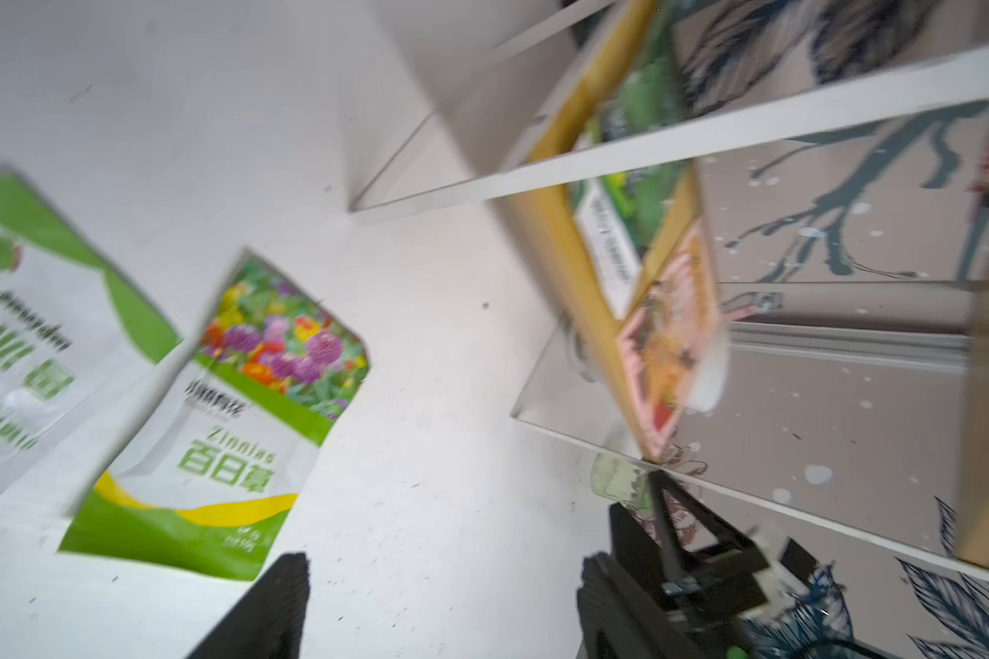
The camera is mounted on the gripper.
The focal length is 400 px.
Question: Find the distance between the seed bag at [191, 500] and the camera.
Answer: 24.7 cm

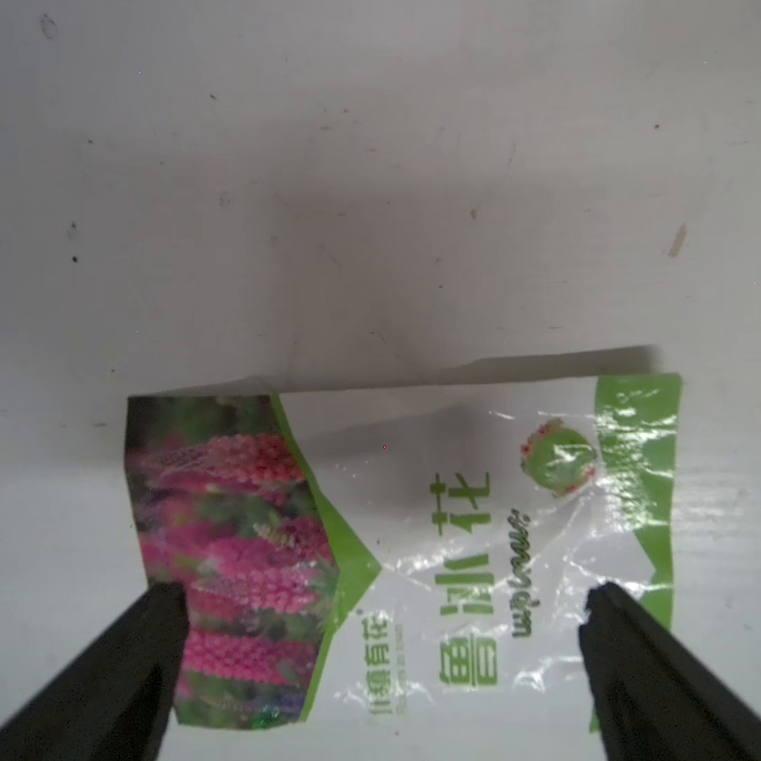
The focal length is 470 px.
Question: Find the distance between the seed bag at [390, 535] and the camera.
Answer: 13.1 cm

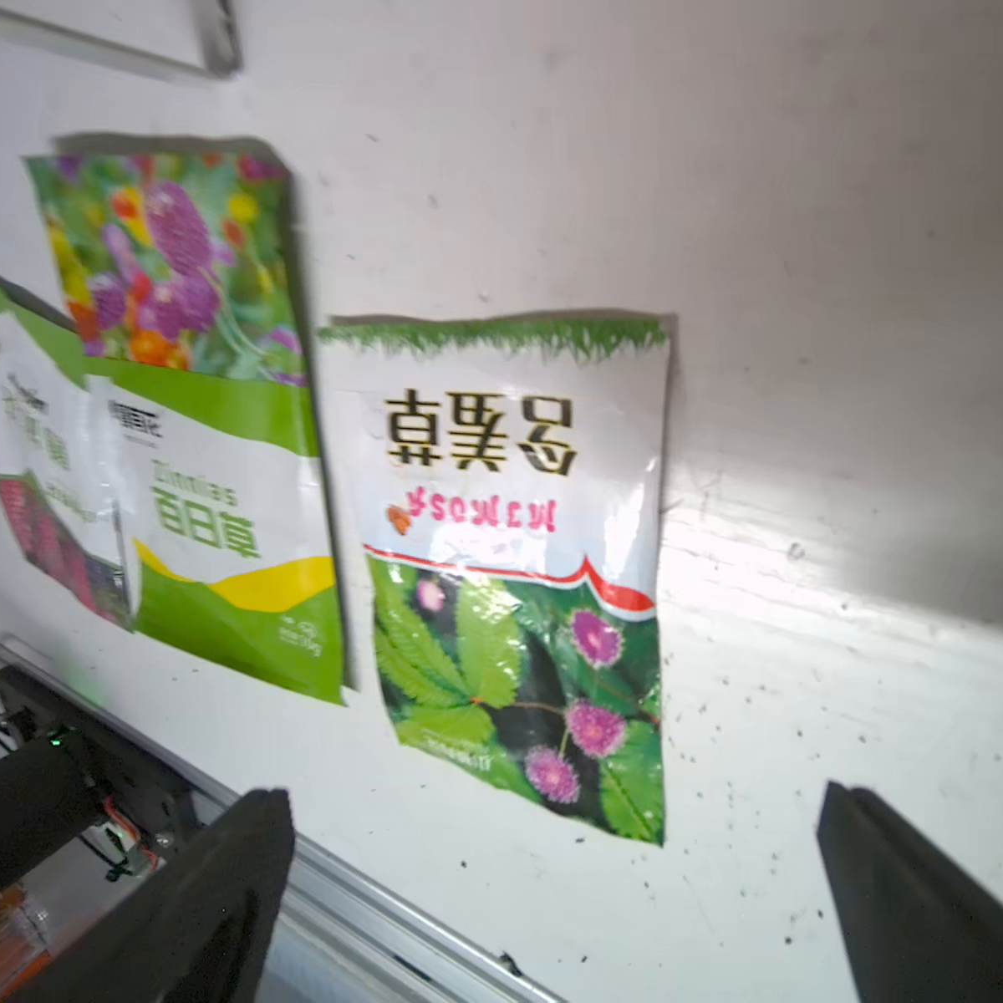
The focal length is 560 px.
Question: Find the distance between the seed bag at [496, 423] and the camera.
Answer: 15.0 cm

